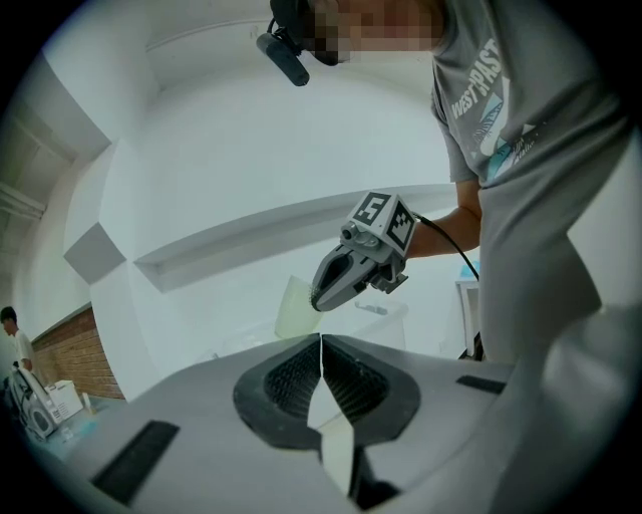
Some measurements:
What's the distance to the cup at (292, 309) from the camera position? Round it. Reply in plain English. The cup at (292, 309) lies at roughly 22 cm from the camera.
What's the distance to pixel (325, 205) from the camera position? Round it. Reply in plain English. Pixel (325, 205) lies at roughly 70 cm from the camera.
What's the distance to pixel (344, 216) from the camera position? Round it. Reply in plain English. Pixel (344, 216) lies at roughly 80 cm from the camera.
